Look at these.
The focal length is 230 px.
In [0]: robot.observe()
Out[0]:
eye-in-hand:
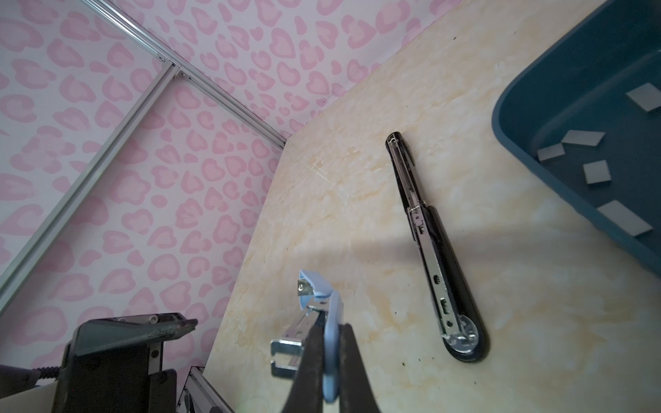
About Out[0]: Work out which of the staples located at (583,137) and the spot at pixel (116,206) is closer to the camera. the staples located at (583,137)
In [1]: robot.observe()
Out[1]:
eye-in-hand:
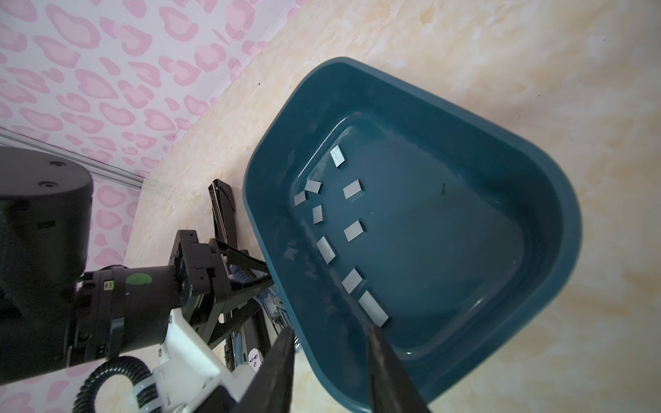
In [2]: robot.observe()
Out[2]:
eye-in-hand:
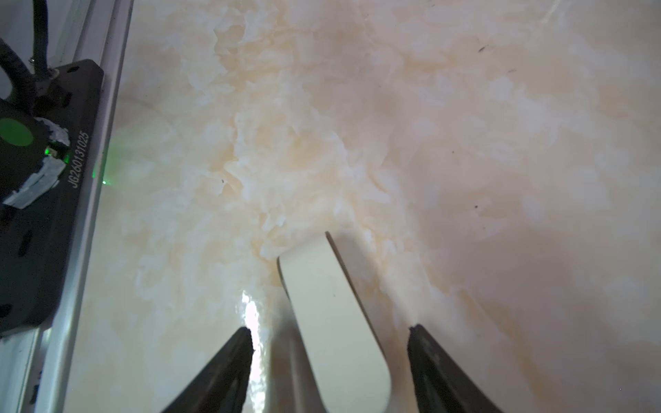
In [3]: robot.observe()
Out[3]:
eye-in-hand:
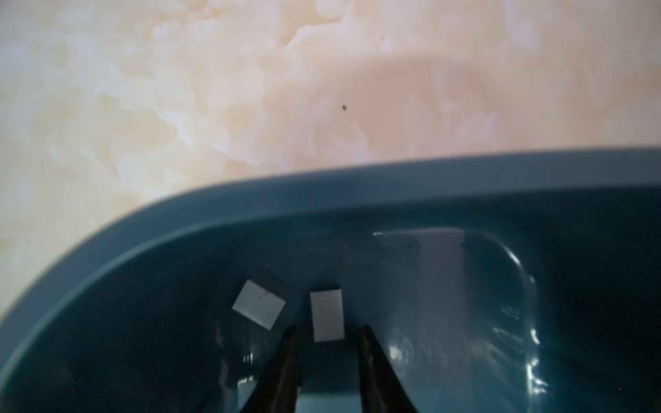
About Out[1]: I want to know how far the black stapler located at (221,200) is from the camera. about 361 mm
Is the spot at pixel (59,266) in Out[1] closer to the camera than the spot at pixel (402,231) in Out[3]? no
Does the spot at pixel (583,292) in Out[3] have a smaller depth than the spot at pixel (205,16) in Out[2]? yes
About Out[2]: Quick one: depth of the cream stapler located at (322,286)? about 83 mm
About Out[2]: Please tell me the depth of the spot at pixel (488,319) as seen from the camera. about 105 mm
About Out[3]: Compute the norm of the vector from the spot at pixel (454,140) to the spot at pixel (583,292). about 68 mm
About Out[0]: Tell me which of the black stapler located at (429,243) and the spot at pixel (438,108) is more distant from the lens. the spot at pixel (438,108)
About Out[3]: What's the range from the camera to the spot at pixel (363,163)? about 99 mm
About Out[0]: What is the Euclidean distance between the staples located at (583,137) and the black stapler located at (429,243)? about 152 mm
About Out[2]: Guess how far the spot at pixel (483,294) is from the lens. about 109 mm
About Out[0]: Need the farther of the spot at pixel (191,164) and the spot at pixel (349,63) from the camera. the spot at pixel (191,164)
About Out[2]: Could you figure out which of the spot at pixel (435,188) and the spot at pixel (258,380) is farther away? the spot at pixel (435,188)
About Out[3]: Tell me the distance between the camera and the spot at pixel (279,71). about 97 mm
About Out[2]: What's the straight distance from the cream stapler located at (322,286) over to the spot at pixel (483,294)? about 80 mm
